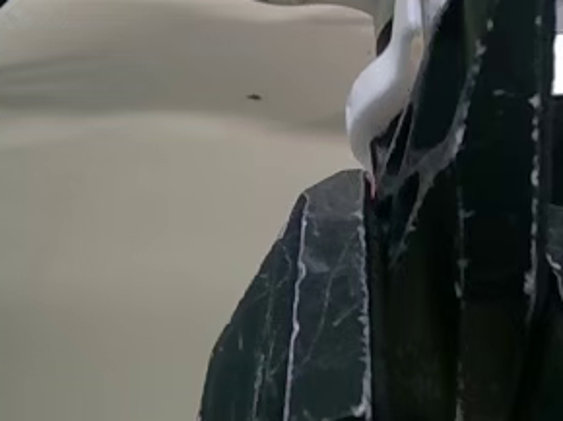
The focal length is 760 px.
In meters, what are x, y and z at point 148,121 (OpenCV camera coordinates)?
(-0.043, -0.030, 0.256)

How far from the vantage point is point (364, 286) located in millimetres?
67

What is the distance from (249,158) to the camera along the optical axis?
24.0 centimetres

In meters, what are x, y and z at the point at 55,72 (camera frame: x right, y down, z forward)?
(-0.079, -0.049, 0.278)

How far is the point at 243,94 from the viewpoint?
10.24 inches

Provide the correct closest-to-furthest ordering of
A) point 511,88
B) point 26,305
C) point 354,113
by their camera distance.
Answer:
point 511,88, point 354,113, point 26,305

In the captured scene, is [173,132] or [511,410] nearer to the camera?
[511,410]

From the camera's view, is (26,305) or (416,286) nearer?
(416,286)

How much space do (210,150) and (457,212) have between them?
0.606 ft

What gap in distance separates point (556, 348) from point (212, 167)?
0.181 m

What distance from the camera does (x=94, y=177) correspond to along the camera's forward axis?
0.241 metres

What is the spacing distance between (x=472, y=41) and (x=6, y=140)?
219mm

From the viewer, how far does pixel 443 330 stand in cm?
7.0

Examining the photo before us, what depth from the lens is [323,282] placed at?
0.225 ft

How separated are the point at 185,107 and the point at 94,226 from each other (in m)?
0.054

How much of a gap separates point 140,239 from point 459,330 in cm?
16.3

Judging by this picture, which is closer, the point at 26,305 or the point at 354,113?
the point at 354,113

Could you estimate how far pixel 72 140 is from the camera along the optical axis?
253 mm

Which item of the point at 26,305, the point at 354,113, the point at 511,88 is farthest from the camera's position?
the point at 26,305

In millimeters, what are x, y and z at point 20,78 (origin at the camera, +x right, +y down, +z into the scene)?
(-90, -47, 277)

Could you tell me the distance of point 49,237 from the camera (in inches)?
8.88

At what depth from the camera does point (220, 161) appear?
0.240 metres
